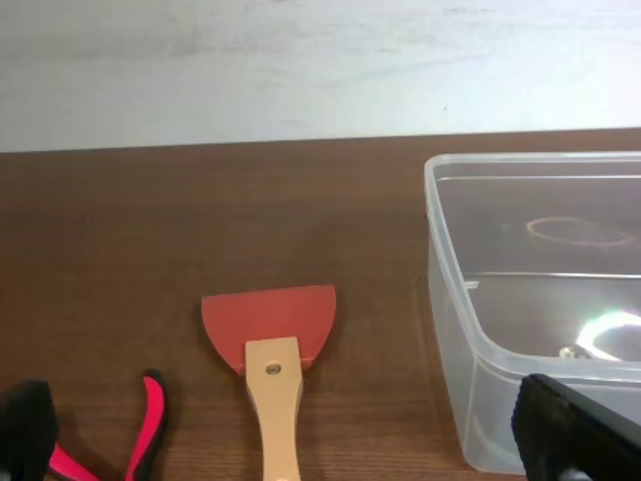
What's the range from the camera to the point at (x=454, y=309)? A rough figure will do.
217 millimetres.
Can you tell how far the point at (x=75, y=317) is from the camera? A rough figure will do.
361 millimetres.
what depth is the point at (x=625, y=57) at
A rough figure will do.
562 millimetres.
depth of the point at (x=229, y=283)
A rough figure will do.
391 millimetres.
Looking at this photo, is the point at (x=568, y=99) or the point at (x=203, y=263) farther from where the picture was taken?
The point at (x=568, y=99).
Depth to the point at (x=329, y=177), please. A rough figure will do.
537 millimetres.
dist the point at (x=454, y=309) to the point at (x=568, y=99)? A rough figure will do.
484 millimetres.
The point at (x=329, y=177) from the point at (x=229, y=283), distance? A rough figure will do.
198 millimetres.
